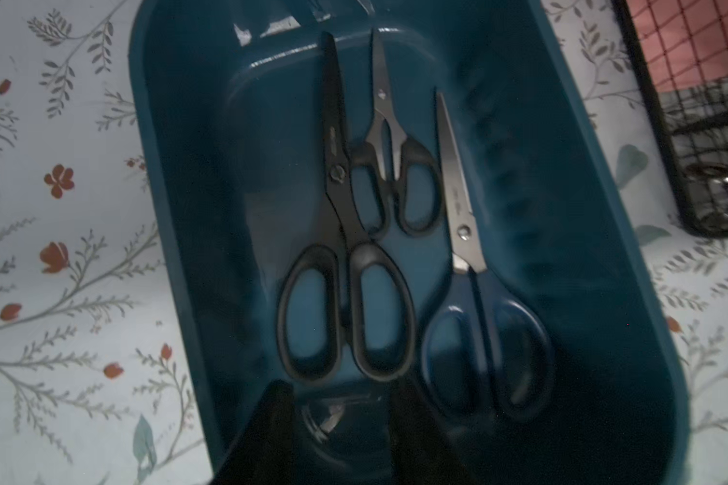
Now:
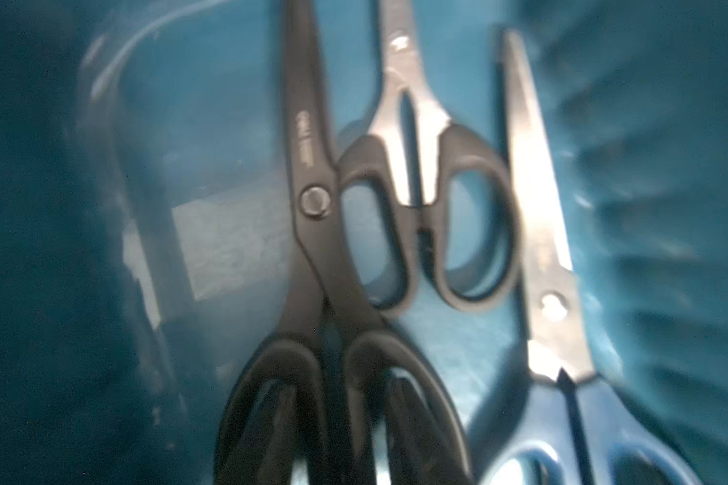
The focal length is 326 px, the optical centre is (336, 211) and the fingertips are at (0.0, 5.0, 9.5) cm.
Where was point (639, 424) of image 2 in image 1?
[511, 294]
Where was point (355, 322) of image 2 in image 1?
[356, 239]
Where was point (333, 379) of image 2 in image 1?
[343, 270]
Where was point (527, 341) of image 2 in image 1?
[445, 252]
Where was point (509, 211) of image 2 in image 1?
[440, 182]
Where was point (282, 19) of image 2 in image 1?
[322, 76]
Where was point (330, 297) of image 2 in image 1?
[343, 226]
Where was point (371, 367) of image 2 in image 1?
[365, 264]
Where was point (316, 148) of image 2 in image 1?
[339, 146]
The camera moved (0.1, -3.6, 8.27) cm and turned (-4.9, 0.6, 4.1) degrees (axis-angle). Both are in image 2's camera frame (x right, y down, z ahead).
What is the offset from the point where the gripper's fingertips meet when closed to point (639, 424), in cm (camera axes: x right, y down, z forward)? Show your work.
In image 1: (511, 294)
Lens distortion: small
Corrected for the turn = (511, 294) rotated by (4.9, -0.6, -4.1) degrees = (508, 252)
Shift in y = 252 − 424 = -172 px
Pixels from centre = 252 − 211 = 41 px
Depth = (focal length × move down − pixels from centre × move ahead) / shift = (326 × (-3.6) − 41 × 8.27) / (-172) = (-1173.6 − 339.07) / (-172) = -1512.67 / (-172) = 8.8 cm
Right of the camera ≈ 8.2 cm
Down from the camera ≈ 5.4 cm
From the fingertips = (right, down, depth) − fingertips = (8.2, 5.4, 8.8) − (0.0, 5.0, 9.5) = (8.2, 0.4, -0.7) cm
If I closed now, would that point be between the fingertips? no
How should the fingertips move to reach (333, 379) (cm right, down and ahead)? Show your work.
In image 1: (343, 270)
Lens distortion: small
Corrected for the turn = (343, 270) rotated by (4.9, -0.6, -4.1) degrees = (343, 241)
Shift in y = 241 − 379 = -138 px
Pixels from centre = 241 − 211 = 30 px
Depth = (focal length × move down − pixels from centre × move ahead) / shift = (326 × (-3.6) − 30 × 8.27) / (-138) = (-1173.6 − 248.1) / (-138) = -1421.7 / (-138) = 10.3 cm
Right of the camera ≈ -0.1 cm
Down from the camera ≈ 5.0 cm
From the fingertips = (right, down, depth) − fingertips = (-0.1, 5.0, 10.3) − (0.0, 5.0, 9.5) = (-0.1, 0.0, 0.8) cm
If I closed now, would that point be between the fingertips? maybe
